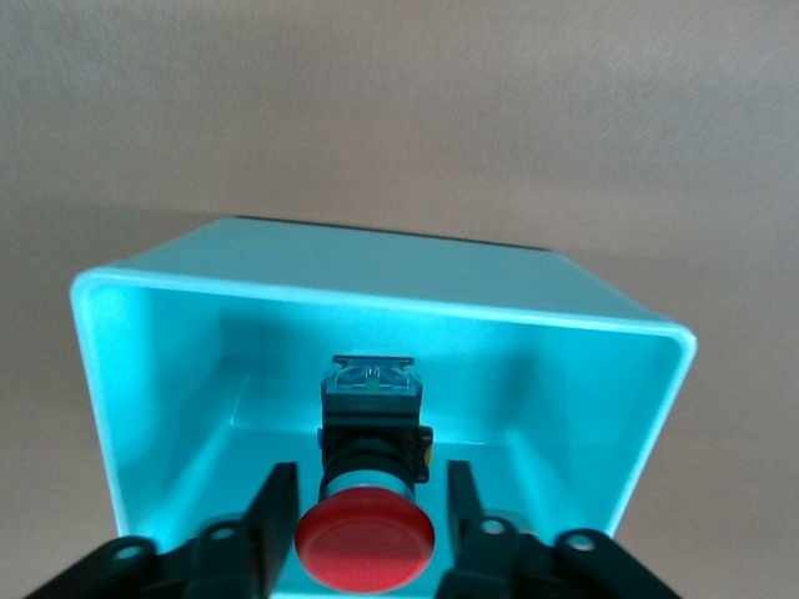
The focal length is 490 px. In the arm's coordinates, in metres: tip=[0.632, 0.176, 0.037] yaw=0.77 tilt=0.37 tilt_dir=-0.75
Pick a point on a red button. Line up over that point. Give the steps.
Red button: pixel (365, 539)
Where the gripper would land: (373, 487)
Gap right in the picture ≈ 0.000 m
Gap up in the picture ≈ 0.018 m (measured parallel to the ground, though from here the point appears below the landing spot)
Picture right, in the arm's axes = (cos(yaw), sin(yaw)) = (cos(0.77), sin(0.77)) = (0.718, 0.696)
Picture up, in the arm's axes = (-sin(yaw), cos(yaw)) = (-0.696, 0.718)
Move = gap right · picture right + gap up · picture up = 0.000 · (0.718, 0.696) + 0.018 · (-0.696, 0.718) = (-0.013, 0.013) m
New position = tip + move = (0.632, 0.176) + (-0.013, 0.013) = (0.619, 0.189) m
Length of the move = √((-0.013)² + 0.013²) = 0.018 m
Already lined up (within 0.02 m)? 0.018 < 0.02, so yes
